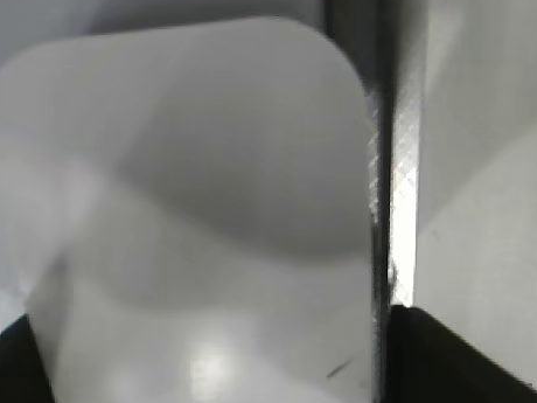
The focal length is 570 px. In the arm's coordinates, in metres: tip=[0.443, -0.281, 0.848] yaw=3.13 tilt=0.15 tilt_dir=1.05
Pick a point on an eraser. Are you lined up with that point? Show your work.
Eraser: at (201, 294)
Spot straight below the gripper: (220, 345)
Gap right in the picture ≈ -0.003 m
Gap up in the picture ≈ 0.026 m
Picture right, in the arm's axes = (cos(yaw), sin(yaw)) = (cos(3.13), sin(3.13)) = (-1.000, 0.012)
Picture up, in the arm's axes = (-sin(yaw), cos(yaw)) = (-0.012, -1.000)
Move = gap right · picture right + gap up · picture up = -0.003 · (-1.000, 0.012) + 0.026 · (-0.012, -1.000) = (0.003, -0.026) m
New position = tip + move = (0.443, -0.281) + (0.003, -0.026) = (0.446, -0.307) m
Distance to move = √(0.003² + (-0.026)²) = 0.026 m
Lined up (within 0.02 m)? 0.026 ≥ 0.02, so no
